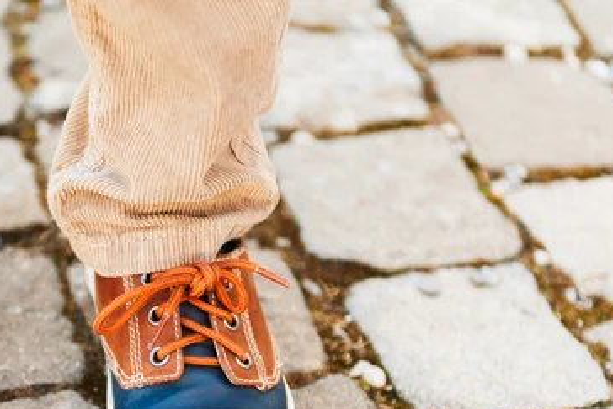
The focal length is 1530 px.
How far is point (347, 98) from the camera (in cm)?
81.0
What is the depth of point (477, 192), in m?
0.758
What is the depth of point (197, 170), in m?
0.566
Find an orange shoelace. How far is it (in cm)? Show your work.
Pixel: (192, 295)
Edge pixels: (93, 327), (288, 285)
Size in the image = √((288 − 93)² + (327 − 285)²) = 199 px
True size ≈ 8.0 cm
Distance = focal length × true size / size in the image = 1530 × 8.0 / 199 = 61.5 cm
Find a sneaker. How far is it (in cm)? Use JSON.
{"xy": [199, 396], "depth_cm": 60.0}
